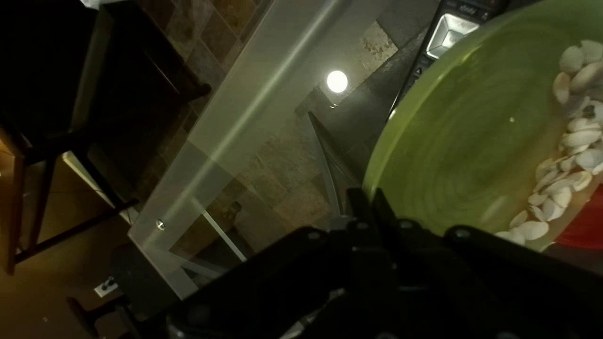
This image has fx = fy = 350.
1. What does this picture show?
A dark gripper reaches over a glass table at the rim of a green dish holding pale, flat pieces, with dark wooden chairs and a tiled floor nearby.
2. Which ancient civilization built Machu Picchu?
The Inca
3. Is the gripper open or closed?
It looks closed or nearly closed, at the dish's rim.
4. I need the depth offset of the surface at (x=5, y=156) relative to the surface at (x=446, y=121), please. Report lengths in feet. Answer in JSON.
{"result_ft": 2.9}
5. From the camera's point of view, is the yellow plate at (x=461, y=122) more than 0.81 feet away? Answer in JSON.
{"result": false}
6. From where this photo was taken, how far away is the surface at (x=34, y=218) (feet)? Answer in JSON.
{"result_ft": 4.5}
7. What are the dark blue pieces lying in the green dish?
The pieces are whitish, not dark blue.
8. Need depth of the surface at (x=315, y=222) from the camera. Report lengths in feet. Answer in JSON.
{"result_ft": 5.0}
